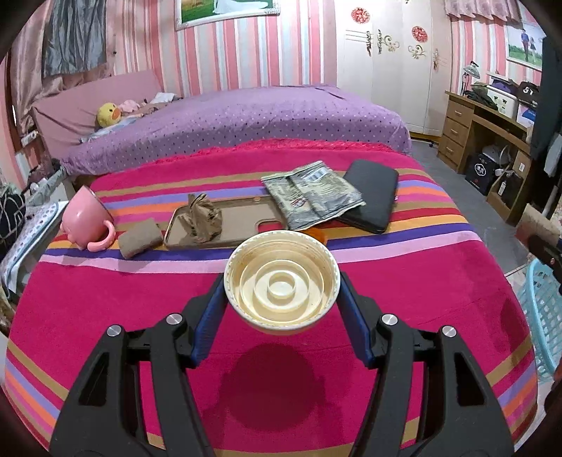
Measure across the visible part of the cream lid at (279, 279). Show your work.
Real span ≈ 5.8 cm
Endpoints: (223, 277), (340, 283)
Span in pixels = sqrt((340 - 223)^2 + (283 - 277)^2) = 117 px
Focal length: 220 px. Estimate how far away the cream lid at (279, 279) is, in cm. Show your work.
Distance = focal length * real span / span in pixels = 220 * 5.8 / 117 = 10.9 cm
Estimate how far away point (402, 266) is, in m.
0.195
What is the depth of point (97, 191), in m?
0.324
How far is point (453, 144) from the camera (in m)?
1.496
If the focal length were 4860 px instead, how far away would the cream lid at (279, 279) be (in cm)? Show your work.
Distance = focal length * real span / span in pixels = 4860 * 5.8 / 117 = 240.9 cm
